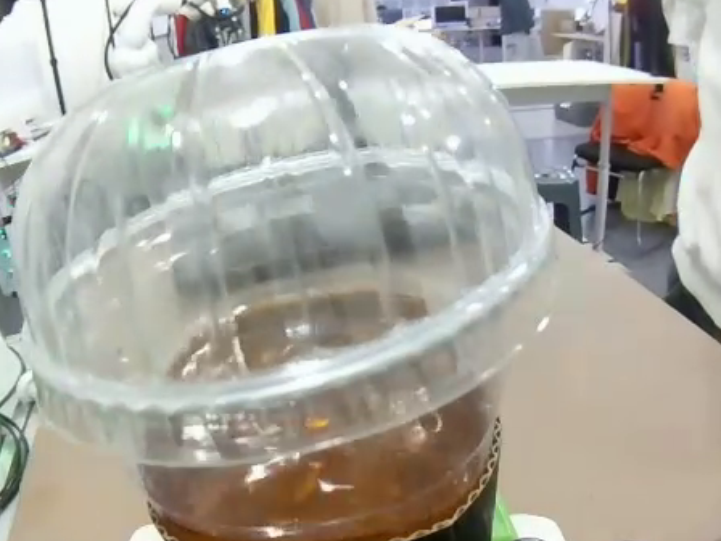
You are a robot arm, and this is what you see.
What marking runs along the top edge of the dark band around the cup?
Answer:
A pale, wavy line runs along the top edge of the dark band.
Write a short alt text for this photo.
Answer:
A clear plastic cup of brown liquid with a domed lid, seen close up above a tan tabletop in a cluttered room.
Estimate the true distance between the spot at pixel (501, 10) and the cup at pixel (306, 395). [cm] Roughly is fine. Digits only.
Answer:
649
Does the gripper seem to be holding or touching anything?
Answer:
The cup is right in front of the camera, where a gripper would hold it, but the gripper's grip on it can't be clearly seen.
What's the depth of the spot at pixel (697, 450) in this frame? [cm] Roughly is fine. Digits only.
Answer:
34
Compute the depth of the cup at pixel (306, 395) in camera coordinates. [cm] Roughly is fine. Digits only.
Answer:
7
